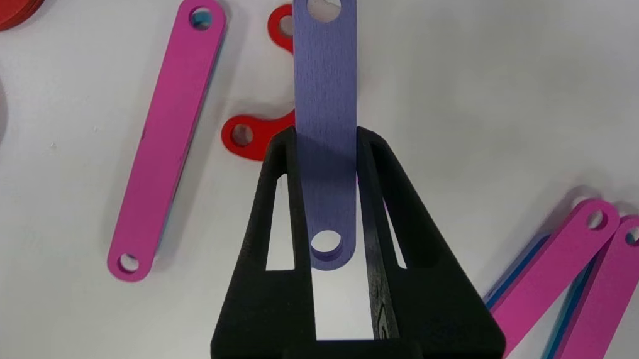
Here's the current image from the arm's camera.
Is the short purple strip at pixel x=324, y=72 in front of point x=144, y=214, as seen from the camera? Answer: yes
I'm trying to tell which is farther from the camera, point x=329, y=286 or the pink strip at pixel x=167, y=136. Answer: point x=329, y=286
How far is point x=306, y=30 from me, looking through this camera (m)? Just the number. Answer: 0.119
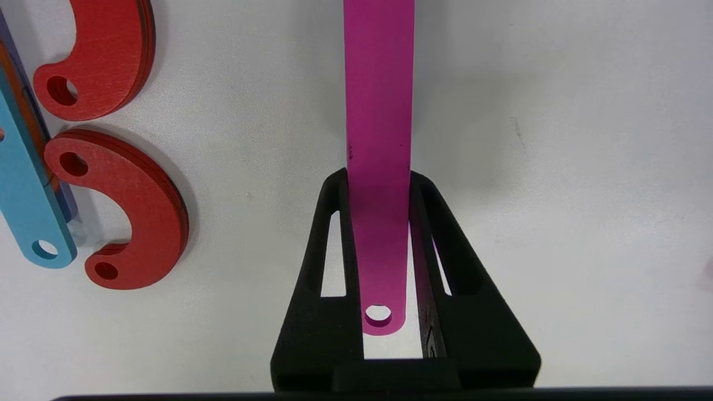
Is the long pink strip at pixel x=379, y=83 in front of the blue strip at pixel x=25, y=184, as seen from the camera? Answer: yes
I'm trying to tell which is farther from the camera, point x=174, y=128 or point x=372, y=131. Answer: point x=174, y=128
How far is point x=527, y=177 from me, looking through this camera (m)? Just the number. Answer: 0.138
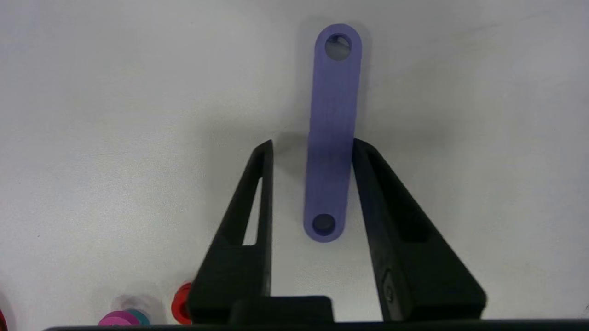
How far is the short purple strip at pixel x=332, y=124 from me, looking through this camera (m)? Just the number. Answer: 0.112
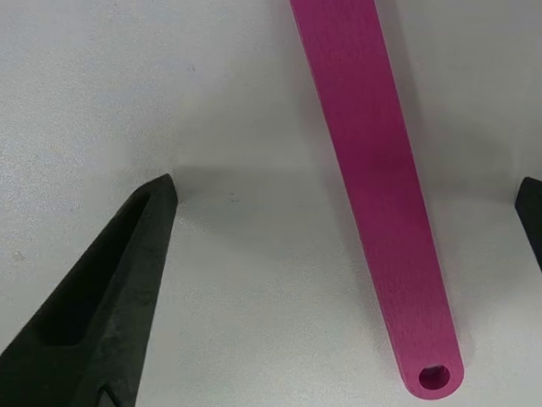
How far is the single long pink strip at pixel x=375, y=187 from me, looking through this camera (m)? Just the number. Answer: 0.117
